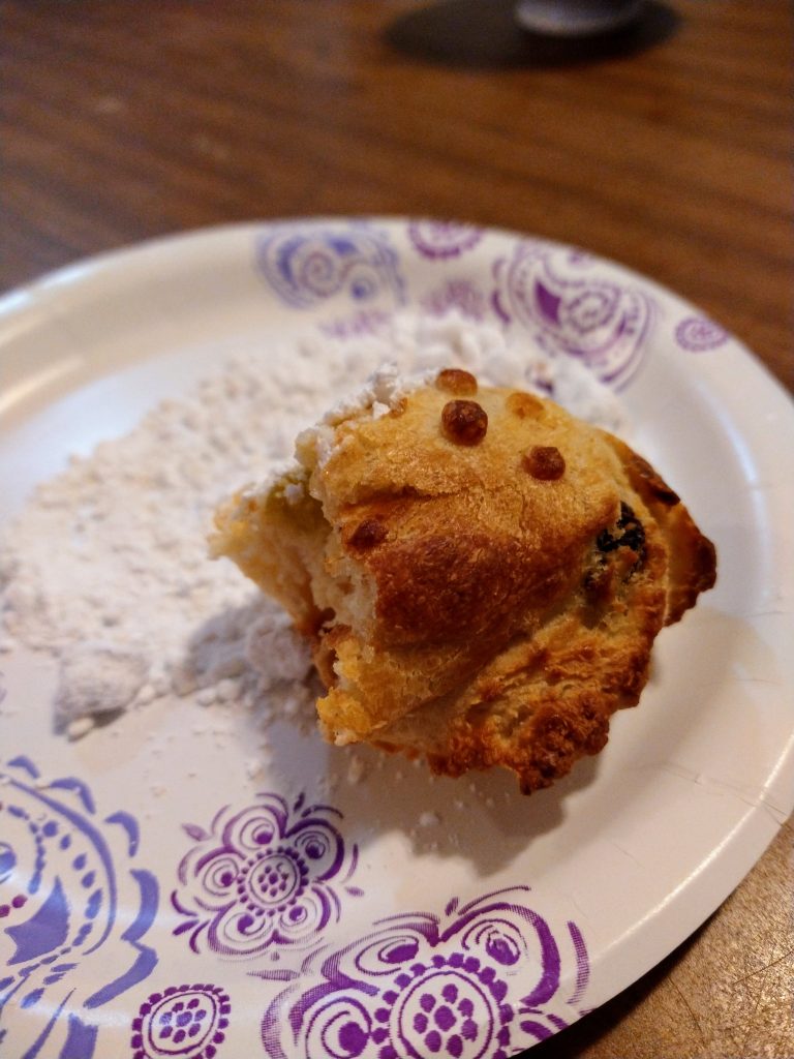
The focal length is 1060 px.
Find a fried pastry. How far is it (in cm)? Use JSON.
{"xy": [470, 576], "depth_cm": 14.9}
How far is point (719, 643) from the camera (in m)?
0.175
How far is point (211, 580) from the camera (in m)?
0.200
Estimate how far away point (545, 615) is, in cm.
15.8
